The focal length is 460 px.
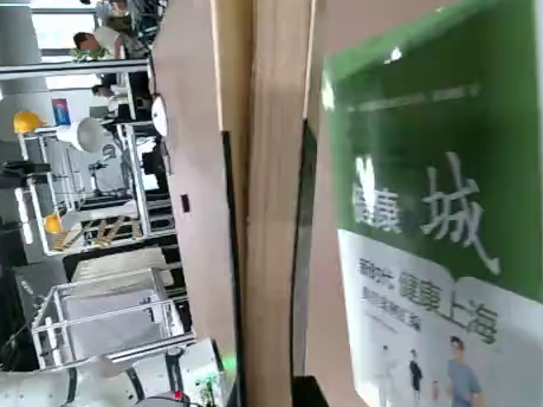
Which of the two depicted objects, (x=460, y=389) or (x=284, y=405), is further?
(x=460, y=389)

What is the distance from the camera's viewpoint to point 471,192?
185 mm

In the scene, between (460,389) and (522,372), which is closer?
(522,372)

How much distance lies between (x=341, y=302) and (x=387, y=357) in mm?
156

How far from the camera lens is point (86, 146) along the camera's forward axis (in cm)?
149.2

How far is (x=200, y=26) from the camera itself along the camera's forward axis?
33.63 inches

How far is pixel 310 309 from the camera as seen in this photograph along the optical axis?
525 mm

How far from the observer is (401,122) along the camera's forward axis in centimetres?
22.6

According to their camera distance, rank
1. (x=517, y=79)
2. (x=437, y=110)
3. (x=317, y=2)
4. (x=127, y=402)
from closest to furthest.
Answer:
(x=317, y=2) < (x=517, y=79) < (x=437, y=110) < (x=127, y=402)

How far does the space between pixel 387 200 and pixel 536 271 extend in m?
0.101

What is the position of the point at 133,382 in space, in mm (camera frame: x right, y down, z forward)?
(-387, 504, 1285)

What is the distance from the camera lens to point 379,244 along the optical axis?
26.7 cm

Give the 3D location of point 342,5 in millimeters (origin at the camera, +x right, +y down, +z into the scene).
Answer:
(54, -150, 352)

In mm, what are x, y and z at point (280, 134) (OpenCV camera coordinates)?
(2, -15, 103)

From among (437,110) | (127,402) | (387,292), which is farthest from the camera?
(127,402)

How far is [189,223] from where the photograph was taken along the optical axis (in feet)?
4.839

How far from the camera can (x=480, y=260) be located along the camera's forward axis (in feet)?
0.610

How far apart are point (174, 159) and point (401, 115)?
1400 millimetres

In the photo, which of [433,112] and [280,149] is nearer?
[280,149]

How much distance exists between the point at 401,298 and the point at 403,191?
6.4cm

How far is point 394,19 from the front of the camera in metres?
0.292

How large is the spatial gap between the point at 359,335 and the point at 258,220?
9.31 inches
